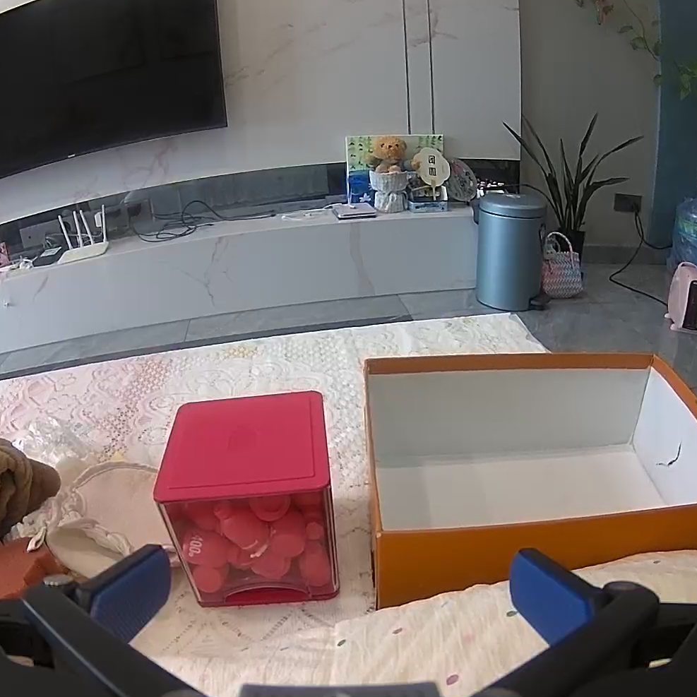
Operator: Teleop here, how wide is the red box near x=242, y=489 so I can set the jaws?
Robot: roughly 11.0 cm
Operator: The orange cardboard box near x=583, y=460 — depth?
Robot: roughly 48.7 cm
Operator: Compute the depth of the brown plush cloth in camera coordinates.
Robot: roughly 35.9 cm
Operator: Please tell me the depth of the red box near x=242, y=489 as seen from the camera.
Robot: roughly 30.9 cm
